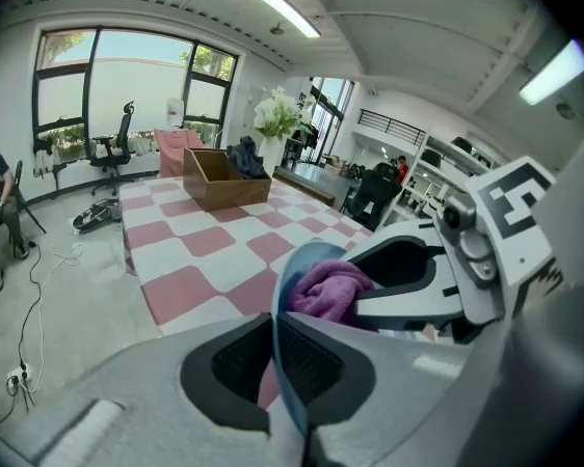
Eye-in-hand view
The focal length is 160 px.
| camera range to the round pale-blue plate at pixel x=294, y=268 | 0.154 m |
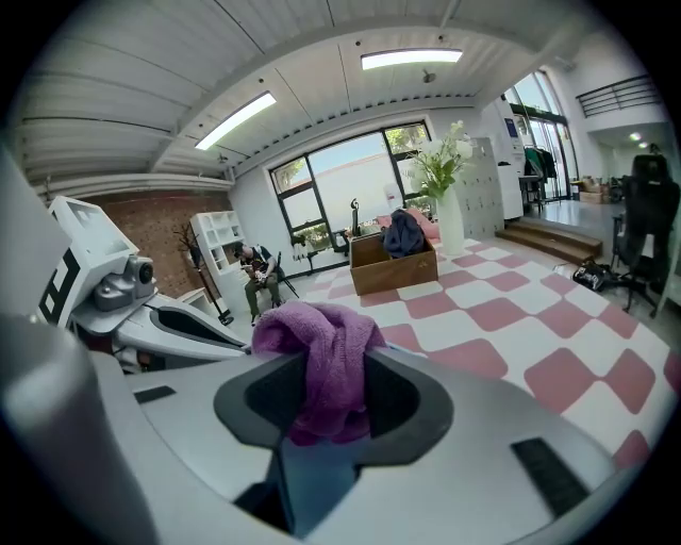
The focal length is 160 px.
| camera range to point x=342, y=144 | 2.796 m |
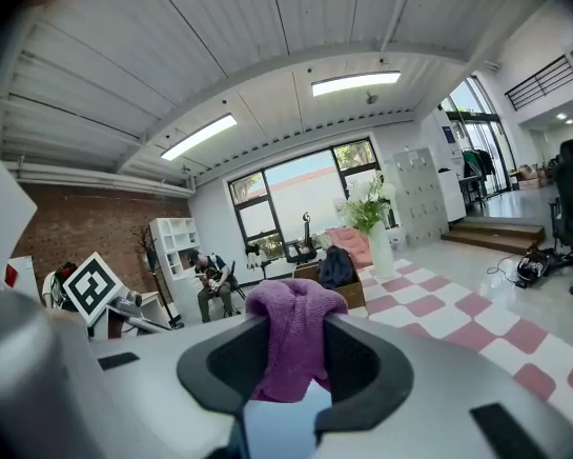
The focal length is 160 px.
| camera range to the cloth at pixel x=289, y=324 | 0.083 m |
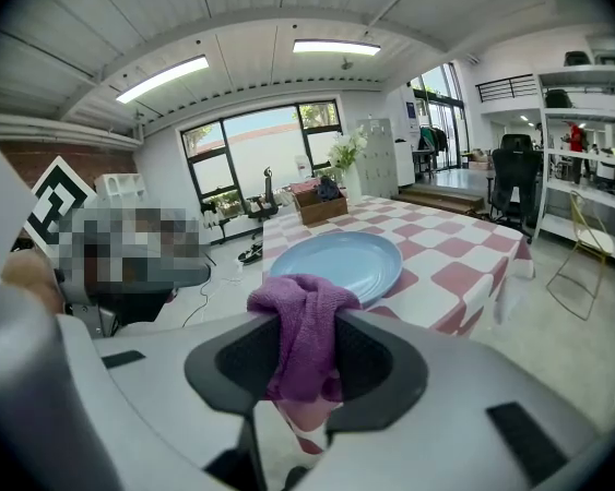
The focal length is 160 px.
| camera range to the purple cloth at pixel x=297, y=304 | 0.100 m |
